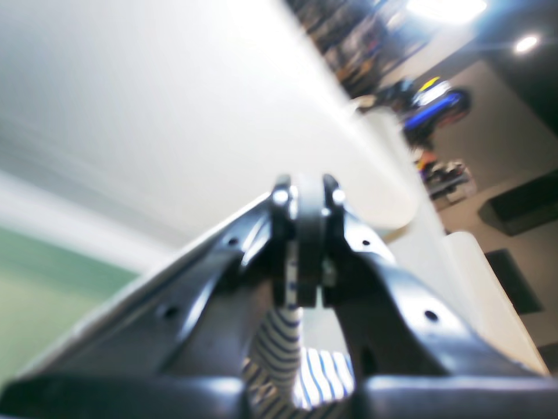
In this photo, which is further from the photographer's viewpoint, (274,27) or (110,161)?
(110,161)

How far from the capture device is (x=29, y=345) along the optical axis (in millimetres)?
446

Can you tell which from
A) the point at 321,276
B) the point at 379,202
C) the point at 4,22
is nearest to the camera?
the point at 321,276

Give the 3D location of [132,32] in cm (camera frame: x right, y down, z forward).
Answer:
(-16.3, -19.8, 36.4)

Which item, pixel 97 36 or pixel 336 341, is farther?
pixel 336 341

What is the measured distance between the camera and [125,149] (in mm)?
478

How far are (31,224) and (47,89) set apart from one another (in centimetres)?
22.8

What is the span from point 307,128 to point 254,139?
0.082 meters

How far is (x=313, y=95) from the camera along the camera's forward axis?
44.1 centimetres

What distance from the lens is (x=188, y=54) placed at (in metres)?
0.388

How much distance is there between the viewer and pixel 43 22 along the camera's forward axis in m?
0.351

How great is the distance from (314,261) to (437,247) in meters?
0.665

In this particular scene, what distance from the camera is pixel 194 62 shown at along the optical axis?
394mm

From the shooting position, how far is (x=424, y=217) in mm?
719

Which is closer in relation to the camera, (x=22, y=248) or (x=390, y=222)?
(x=22, y=248)

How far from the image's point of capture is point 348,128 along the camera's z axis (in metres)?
0.488

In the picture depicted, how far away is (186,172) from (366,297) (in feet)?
1.577

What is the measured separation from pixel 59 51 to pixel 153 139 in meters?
0.141

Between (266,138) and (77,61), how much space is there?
0.246m

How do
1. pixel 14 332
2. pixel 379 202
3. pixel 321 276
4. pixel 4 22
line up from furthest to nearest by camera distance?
pixel 379 202 > pixel 14 332 > pixel 4 22 > pixel 321 276

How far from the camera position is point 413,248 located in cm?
69.8

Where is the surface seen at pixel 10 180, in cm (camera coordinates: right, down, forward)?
(-41.1, -4.5, 50.8)

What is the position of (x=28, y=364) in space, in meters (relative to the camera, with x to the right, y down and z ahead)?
(-0.332, 0.205, 0.434)
